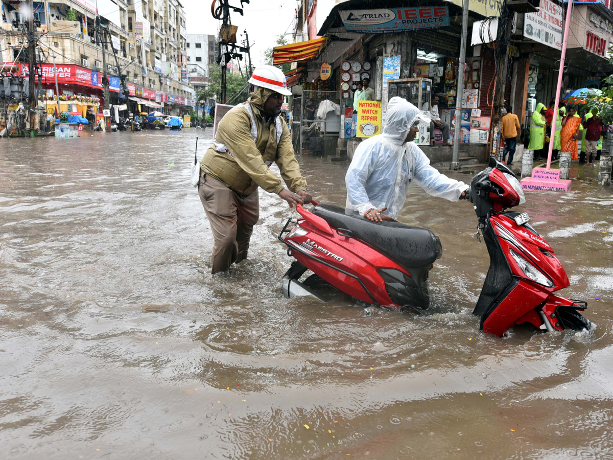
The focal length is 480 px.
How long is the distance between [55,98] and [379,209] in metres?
40.7

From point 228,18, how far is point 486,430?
462 inches

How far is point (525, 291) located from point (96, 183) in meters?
8.53

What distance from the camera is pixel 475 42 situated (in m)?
10.6

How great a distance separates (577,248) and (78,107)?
40.7 m

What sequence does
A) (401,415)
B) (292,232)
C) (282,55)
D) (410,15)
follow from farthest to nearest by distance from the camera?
(282,55)
(410,15)
(292,232)
(401,415)

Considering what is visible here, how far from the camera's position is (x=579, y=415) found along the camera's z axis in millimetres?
2039

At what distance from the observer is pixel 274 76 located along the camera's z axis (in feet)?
10.8

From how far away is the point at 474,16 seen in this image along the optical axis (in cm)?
1215

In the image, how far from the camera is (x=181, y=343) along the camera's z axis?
2.73 meters

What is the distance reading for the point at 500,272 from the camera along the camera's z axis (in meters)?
2.68

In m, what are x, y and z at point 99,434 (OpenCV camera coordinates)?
(-0.80, 0.79, 1.86)

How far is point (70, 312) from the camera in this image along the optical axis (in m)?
3.19

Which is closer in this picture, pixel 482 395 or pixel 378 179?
pixel 482 395

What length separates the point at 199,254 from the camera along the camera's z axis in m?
4.75

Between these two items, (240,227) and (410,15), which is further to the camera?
(410,15)

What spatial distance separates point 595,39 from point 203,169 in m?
17.0

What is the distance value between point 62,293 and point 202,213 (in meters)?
3.26

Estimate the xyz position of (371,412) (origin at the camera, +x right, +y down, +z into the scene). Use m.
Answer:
(0.28, 0.78, 2.04)

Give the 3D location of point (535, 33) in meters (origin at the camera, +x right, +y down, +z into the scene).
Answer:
(5.78, -4.96, 12.10)

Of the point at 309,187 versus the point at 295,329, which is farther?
the point at 309,187

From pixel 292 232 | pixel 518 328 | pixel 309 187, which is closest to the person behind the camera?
pixel 518 328

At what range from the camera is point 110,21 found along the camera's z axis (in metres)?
50.7
